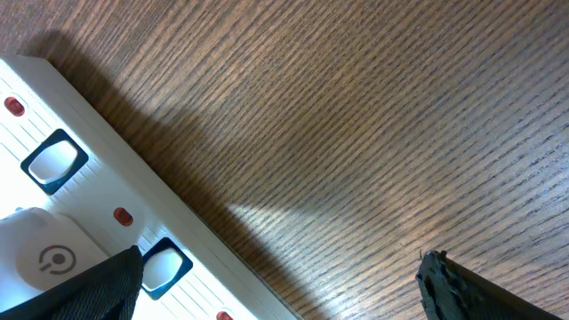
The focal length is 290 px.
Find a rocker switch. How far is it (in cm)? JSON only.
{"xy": [166, 268], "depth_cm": 10.8}
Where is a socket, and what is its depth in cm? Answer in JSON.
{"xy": [99, 190], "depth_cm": 10.4}
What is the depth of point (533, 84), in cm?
8.9
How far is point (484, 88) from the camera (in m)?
0.092
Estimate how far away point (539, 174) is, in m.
0.094
